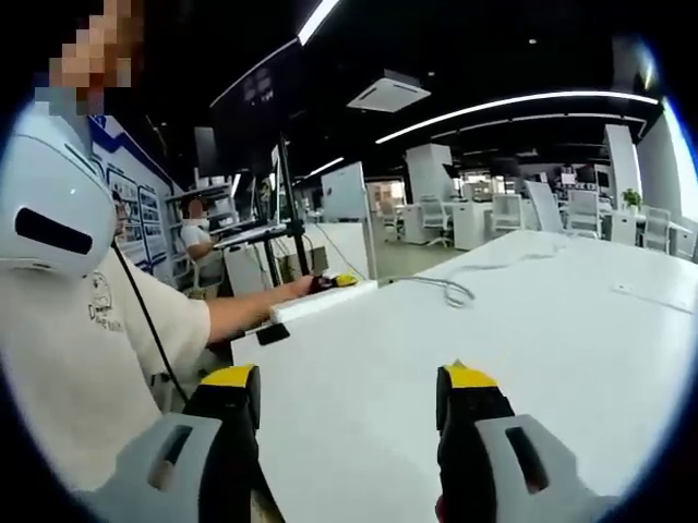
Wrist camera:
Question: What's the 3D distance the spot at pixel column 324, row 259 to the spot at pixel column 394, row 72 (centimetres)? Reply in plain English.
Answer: That's roughly 260.2 centimetres.

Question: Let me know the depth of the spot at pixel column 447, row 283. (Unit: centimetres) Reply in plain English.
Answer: Around 43.6 centimetres.

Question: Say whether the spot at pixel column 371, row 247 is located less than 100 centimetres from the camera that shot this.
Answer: no

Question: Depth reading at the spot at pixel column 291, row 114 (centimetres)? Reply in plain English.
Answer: Its depth is about 67.2 centimetres.

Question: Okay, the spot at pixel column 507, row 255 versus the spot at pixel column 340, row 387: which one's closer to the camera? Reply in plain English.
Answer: Pretty sure it's the spot at pixel column 340, row 387.

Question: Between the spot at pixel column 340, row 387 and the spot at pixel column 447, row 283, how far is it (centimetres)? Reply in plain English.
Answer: Around 31.8 centimetres, point to point.

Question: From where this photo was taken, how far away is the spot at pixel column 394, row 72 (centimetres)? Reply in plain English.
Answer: 215.3 centimetres or so.

